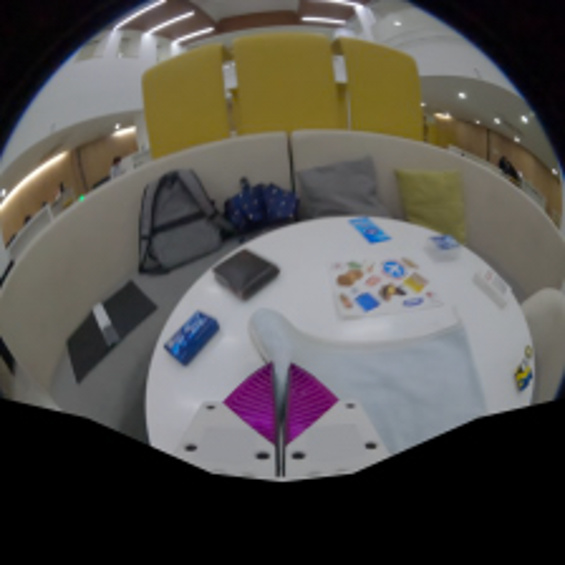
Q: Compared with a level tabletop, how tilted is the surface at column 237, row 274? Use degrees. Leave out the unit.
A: 3
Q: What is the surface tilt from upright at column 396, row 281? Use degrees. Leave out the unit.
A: 90
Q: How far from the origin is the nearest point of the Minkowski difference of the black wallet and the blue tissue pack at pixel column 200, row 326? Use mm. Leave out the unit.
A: 68
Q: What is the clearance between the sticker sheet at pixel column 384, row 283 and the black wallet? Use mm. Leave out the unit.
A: 100
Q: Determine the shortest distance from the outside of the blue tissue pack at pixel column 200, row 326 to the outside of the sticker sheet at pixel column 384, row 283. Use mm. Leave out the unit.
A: 202
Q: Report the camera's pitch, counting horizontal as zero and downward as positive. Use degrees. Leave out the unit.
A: 42
